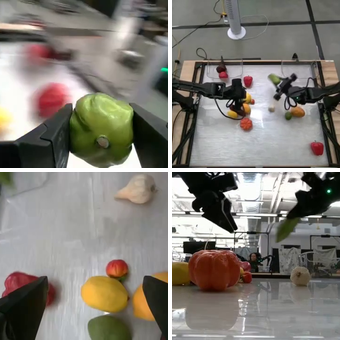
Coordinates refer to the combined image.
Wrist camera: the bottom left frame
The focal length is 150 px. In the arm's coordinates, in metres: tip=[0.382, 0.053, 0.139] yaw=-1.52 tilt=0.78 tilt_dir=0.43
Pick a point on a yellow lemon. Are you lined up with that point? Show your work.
Yellow lemon: at (104, 294)
Where the gripper would land if it went straight down: (116, 297)
Gap right in the picture ~ -0.015 m
Gap up in the picture ~ 0.004 m
Picture right, in the arm's axes = (cos(yaw), sin(yaw)) = (cos(-1.52), sin(-1.52)) = (0.051, -0.999)
Picture up, in the arm's axes = (-sin(yaw), cos(yaw)) = (0.999, 0.051)
Move = gap right * picture right + gap up * picture up = -0.015 * (0.051, -0.999) + 0.004 * (0.999, 0.051) = (0.003, 0.015) m
New position = tip + move = (0.382, 0.053) + (0.003, 0.015) = (0.385, 0.068) m
Distance to move = sqrt(0.003**2 + 0.015**2) = 0.015 m
Lined up (within 0.02 m)? 0.015 < 0.02, so yes
